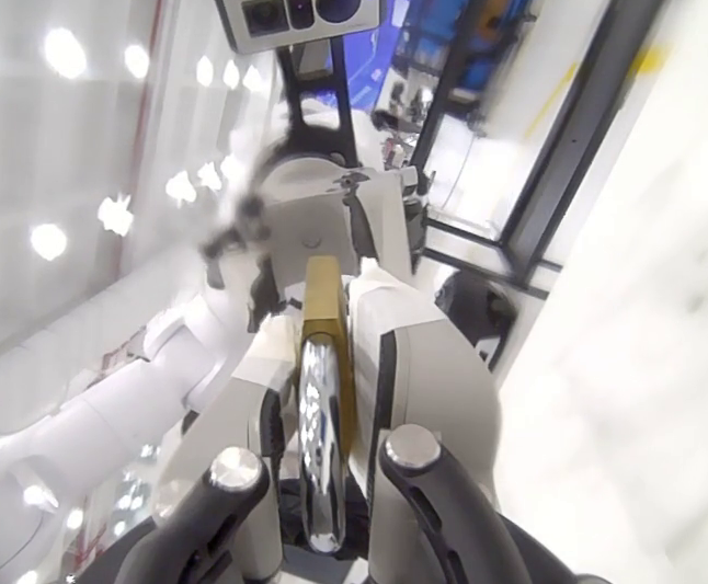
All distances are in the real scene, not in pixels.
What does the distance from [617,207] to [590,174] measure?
0.918m

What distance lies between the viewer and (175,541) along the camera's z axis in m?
0.073

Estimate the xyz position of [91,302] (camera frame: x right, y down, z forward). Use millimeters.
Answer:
(-2852, 121, 5664)

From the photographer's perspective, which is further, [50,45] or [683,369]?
[50,45]

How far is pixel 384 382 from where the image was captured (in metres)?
0.106

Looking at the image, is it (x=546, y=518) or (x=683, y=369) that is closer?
(x=683, y=369)

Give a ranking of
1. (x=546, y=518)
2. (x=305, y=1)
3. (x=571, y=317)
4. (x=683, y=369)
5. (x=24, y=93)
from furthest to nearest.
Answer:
(x=24, y=93) → (x=571, y=317) → (x=546, y=518) → (x=683, y=369) → (x=305, y=1)

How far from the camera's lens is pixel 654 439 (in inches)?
12.49

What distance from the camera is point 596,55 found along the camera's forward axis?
1346mm

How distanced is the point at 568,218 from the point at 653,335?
110.9cm

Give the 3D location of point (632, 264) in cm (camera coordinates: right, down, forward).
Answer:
(22.5, -2.2, 42.6)

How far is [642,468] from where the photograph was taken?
1.045 ft

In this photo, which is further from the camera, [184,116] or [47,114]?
[184,116]

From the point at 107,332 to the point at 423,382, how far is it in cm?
621.9

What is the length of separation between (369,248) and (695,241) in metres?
0.263

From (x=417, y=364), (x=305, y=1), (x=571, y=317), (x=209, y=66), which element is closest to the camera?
(x=417, y=364)

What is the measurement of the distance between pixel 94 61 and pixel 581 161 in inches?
194.81

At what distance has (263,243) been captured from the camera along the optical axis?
0.728ft

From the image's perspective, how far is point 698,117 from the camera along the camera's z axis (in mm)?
405

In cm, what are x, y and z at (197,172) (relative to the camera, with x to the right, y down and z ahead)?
(-179.2, -136.6, 615.9)

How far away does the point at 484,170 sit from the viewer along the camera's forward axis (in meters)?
4.339

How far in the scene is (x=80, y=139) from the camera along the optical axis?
4.971 meters

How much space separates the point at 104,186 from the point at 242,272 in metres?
5.934
